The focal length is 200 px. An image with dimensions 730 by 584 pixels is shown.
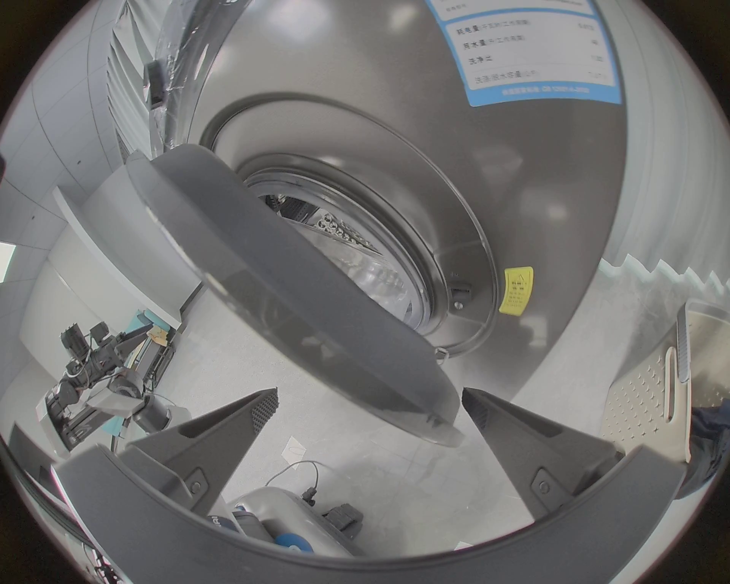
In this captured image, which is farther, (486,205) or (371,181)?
(371,181)

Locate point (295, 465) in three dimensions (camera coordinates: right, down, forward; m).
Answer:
(-0.241, 0.606, 0.530)

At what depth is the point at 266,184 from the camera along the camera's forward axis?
168mm

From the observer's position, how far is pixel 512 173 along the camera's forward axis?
0.231 ft

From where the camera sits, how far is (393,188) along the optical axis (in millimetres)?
116

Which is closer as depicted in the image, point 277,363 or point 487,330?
point 487,330

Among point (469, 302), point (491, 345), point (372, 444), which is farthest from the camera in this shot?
point (372, 444)

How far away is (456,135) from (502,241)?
0.215ft

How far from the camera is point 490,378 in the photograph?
0.275 meters

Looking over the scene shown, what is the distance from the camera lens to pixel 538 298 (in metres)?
0.117

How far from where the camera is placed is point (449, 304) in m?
0.187

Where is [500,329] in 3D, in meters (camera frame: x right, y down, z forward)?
(0.132, 0.036, 0.168)

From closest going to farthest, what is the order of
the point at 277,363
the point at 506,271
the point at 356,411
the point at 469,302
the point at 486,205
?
the point at 486,205
the point at 506,271
the point at 469,302
the point at 356,411
the point at 277,363

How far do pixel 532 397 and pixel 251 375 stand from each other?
1.195 meters

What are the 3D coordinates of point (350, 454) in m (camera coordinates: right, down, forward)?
(-0.044, 0.498, 0.499)

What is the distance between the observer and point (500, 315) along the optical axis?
154 mm

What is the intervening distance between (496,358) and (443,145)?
0.245 meters

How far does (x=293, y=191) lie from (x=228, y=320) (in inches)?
70.32

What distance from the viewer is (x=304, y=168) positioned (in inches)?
5.37

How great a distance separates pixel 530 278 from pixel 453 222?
2.59 inches

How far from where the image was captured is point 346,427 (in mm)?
565

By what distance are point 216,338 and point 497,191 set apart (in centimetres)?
194.0
